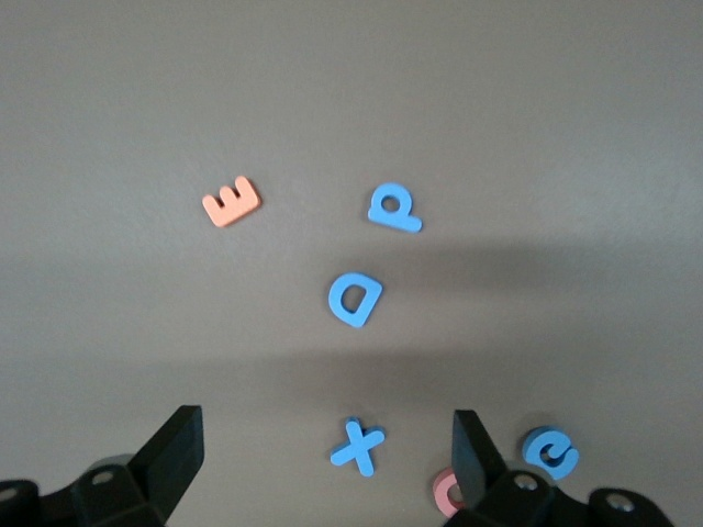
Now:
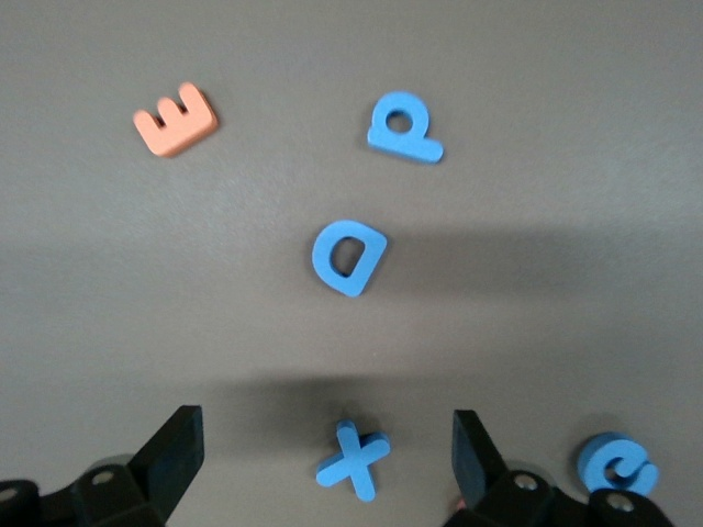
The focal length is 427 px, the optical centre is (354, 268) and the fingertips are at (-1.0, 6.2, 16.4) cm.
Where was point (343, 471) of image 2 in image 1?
[350, 454]
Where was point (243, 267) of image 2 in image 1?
[276, 304]
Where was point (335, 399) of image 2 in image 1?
[344, 400]
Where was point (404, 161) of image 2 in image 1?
[394, 231]
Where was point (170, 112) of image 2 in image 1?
[228, 196]
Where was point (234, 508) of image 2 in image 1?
[268, 482]
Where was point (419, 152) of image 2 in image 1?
[404, 225]
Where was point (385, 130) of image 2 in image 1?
[380, 209]
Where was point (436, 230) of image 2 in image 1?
[417, 279]
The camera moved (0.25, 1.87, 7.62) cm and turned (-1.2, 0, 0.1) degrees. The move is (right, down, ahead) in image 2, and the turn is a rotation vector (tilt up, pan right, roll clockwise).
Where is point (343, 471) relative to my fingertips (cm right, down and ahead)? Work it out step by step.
In image 1: (350, 454)
Lens distortion: small
Without the rotation = (350, 454) rotated by (1.2, 0, -0.1) degrees = (350, 443)
Disparity in y = 443 − 471 = -28 px
Pixels from centre = 443 − 268 = 175 px
Depth = (focal length × move down − pixels from centre × move ahead) / disparity = (427 × 1.87 − 175 × 7.62) / (-28) = (798.49 − 1333.5) / (-28) = -535.01 / (-28) = 19.1 cm
Right of the camera = (x − centre x) × depth / focal length = (343 − 354) × 19.1 / 427 = -0.5 cm
Down from the camera = (y − centre y) × depth / focal length = (471 − 268) × 19.1 / 427 = 9.1 cm
From the fingertips = (right, down, depth) − fingertips = (-0.5, 9.1, 19.1) − (-1.0, 6.2, 16.4) = (0.5, 2.9, 2.7) cm
If I closed now, would that point be between the fingertips? no
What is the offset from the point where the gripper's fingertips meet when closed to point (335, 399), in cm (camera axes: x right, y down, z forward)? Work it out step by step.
In image 1: (344, 400)
Lens distortion: small
Without the rotation = (344, 400) rotated by (1.2, 0, -0.1) degrees = (344, 390)
Disparity in x = 344 − 335 = 9 px, too small to triangulate
Estimated depth ≈ 20.1 cm
Right of the camera = (x − centre x) × depth / focal length = (335 − 354) × 20.1 / 427 = -0.9 cm
Down from the camera = (y − centre y) × depth / focal length = (399 − 268) × 20.1 / 427 = 6.2 cm
From the fingertips = (right, down, depth) − fingertips = (-0.9, 6.2, 20.1) − (-1.0, 6.2, 16.4) = (0.1, 0.0, 3.7) cm
If I closed now, would that point be between the fingertips? no
